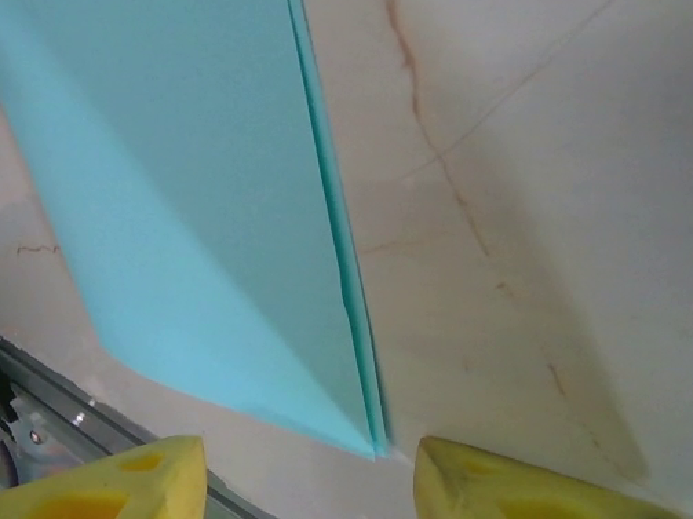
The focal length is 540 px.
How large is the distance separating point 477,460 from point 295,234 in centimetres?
4.4

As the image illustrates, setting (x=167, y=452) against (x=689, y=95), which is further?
(x=167, y=452)

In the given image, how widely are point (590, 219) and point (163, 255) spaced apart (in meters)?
0.088

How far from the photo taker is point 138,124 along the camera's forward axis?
0.099 meters

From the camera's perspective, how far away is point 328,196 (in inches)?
3.07

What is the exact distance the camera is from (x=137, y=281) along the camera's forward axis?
5.16 inches

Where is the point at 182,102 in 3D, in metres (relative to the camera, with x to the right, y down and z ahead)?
(-0.027, -0.026, 0.088)

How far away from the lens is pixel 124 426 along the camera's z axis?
0.200 m

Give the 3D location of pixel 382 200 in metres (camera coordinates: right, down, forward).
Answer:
(0.005, -0.008, 0.073)

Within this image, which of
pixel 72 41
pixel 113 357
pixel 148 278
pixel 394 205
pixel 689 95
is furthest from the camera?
pixel 113 357

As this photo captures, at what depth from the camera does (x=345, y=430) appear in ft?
0.341

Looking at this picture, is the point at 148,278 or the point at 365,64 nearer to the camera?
the point at 365,64

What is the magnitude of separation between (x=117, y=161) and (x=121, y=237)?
0.89 inches

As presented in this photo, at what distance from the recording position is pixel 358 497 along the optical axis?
114mm

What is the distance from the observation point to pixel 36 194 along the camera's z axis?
0.147 meters

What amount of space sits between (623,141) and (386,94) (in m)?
0.026

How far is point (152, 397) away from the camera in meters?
0.165

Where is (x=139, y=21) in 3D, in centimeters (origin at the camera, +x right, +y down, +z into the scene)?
(-3.3, -3.8, 8.5)

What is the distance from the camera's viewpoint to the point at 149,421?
179mm

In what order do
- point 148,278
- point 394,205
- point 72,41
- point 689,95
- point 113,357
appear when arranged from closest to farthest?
point 689,95
point 394,205
point 72,41
point 148,278
point 113,357

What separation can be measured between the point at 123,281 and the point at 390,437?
8.1cm

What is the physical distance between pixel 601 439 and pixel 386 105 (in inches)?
1.94

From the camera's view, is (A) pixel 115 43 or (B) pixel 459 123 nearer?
(B) pixel 459 123
